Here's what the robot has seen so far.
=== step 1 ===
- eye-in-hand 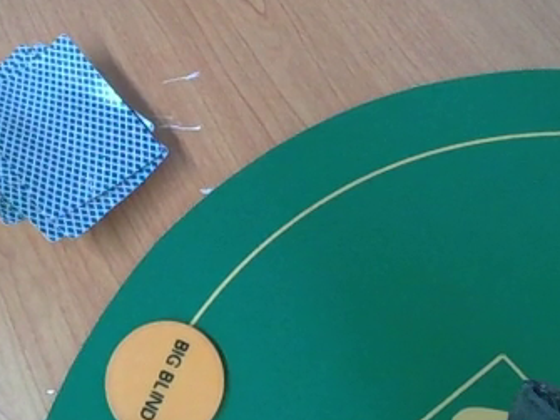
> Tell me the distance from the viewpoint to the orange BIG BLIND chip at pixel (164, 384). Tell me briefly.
26.6 centimeters from the camera.
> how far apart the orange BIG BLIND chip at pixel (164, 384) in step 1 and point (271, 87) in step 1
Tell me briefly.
approx 15.5 centimeters
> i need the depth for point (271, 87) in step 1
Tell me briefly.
It's 33.4 centimeters away.
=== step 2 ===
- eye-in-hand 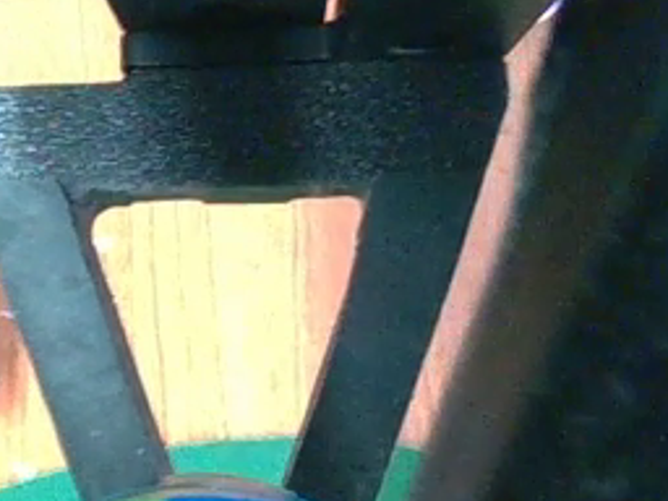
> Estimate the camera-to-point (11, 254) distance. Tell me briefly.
Looks like 11.7 centimeters.
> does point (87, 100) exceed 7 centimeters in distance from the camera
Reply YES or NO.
YES.
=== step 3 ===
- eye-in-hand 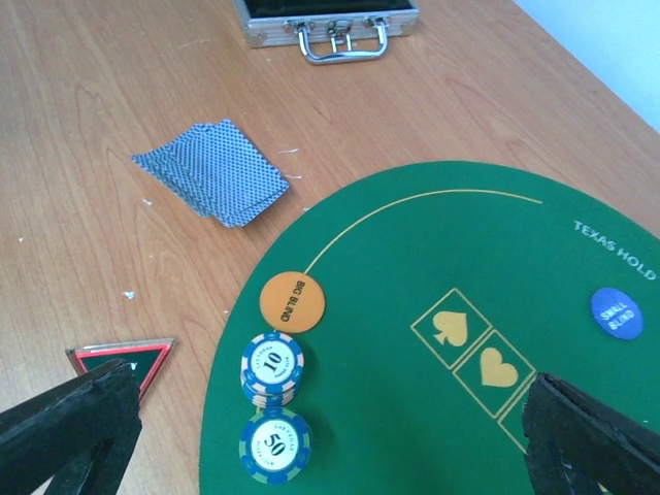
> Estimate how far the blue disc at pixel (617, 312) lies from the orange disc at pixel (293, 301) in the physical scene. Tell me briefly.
Looks like 27.9 centimeters.
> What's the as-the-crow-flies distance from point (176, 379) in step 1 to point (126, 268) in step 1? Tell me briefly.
Looks like 5.6 centimeters.
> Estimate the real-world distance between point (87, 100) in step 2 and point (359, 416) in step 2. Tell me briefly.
Just about 4.8 centimeters.
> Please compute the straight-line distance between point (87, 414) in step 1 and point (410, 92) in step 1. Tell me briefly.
21.1 centimeters
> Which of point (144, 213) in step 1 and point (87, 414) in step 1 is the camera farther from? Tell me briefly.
It's point (144, 213) in step 1.
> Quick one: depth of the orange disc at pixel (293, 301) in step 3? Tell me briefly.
It's about 30.6 centimeters away.
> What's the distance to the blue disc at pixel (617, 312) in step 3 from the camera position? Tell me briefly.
Estimated at 34.5 centimeters.
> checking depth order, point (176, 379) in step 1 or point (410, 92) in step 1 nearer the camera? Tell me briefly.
Point (176, 379) in step 1 is closer to the camera.
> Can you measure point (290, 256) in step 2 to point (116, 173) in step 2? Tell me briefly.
Looks like 19.7 centimeters.
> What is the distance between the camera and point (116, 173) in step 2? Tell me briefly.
Roughly 11.8 centimeters.
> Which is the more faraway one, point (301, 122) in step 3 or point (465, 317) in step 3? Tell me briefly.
That would be point (301, 122) in step 3.
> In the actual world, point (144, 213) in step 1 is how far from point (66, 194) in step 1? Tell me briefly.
Estimated: 3.9 centimeters.
